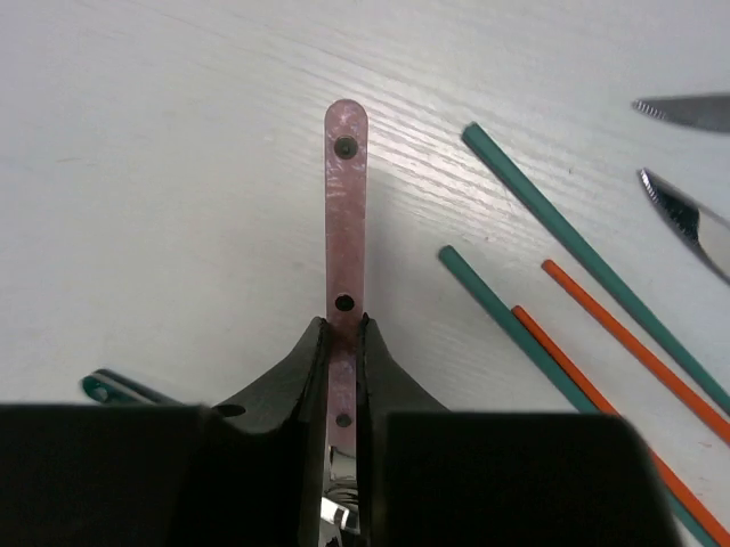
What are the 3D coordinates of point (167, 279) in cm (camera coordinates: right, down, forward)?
(-8.8, 0.0, 19.7)

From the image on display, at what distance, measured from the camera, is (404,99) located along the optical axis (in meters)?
0.176

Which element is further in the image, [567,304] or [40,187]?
[40,187]

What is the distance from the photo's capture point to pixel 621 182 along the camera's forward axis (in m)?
0.171

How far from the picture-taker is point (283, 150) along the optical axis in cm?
18.4

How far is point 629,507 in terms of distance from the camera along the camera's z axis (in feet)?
0.097

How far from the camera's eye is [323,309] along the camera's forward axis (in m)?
0.191

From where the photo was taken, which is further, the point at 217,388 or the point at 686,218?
the point at 217,388

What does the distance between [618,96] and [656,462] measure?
0.480 ft

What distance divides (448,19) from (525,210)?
79 millimetres

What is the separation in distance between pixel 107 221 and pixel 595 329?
21.3 centimetres

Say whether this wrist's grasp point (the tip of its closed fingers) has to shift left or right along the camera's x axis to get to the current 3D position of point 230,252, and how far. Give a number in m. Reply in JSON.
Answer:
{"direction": "left", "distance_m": 0.051}

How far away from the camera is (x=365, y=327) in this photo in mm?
134

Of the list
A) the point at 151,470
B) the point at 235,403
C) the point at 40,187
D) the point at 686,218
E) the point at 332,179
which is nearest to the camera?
the point at 151,470

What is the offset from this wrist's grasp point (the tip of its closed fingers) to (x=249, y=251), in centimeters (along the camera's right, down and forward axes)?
(-4.3, -2.9, 4.2)

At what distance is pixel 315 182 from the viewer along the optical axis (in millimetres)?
184

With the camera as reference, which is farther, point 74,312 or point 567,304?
point 74,312

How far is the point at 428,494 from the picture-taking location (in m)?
0.030

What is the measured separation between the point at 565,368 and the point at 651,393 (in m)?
0.036

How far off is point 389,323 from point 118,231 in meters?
0.127

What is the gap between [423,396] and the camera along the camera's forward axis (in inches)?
3.38

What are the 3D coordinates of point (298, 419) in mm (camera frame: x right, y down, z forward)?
(-11, 22, 71)

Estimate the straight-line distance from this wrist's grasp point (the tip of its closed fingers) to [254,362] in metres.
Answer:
0.067

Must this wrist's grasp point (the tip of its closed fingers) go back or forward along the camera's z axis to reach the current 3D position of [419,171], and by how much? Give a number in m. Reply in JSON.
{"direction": "forward", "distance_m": 0.029}

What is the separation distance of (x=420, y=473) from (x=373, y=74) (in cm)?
17.4

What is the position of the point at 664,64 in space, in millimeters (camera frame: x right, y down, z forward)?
(111, -80, 164)

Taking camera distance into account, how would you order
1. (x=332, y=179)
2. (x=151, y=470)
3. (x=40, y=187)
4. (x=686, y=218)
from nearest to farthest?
(x=151, y=470), (x=332, y=179), (x=686, y=218), (x=40, y=187)
